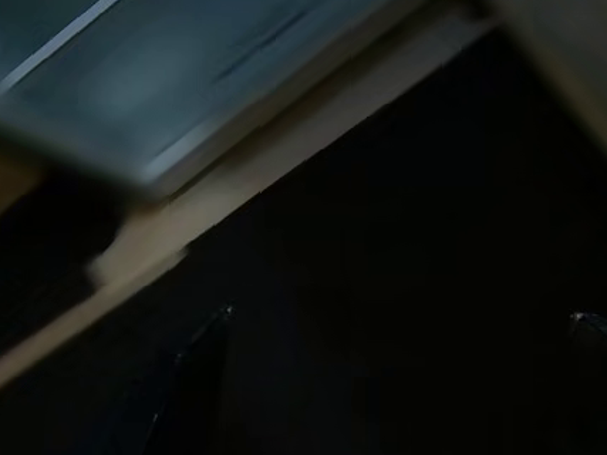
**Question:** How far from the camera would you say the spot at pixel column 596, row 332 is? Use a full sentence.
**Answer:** The range from the camera to the spot at pixel column 596, row 332 is 9.5 centimeters.

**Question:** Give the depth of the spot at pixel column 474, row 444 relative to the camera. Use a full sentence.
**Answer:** The spot at pixel column 474, row 444 has a depth from the camera of 41.2 centimeters.

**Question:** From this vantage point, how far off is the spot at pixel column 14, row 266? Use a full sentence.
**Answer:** In camera coordinates, the spot at pixel column 14, row 266 has a depth of 55.5 centimeters.

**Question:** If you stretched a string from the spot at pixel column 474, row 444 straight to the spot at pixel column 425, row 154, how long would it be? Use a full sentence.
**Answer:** The spot at pixel column 474, row 444 and the spot at pixel column 425, row 154 are 22.7 centimeters apart.

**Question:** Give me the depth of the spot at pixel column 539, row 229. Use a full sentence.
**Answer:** The spot at pixel column 539, row 229 has a depth from the camera of 42.1 centimeters.

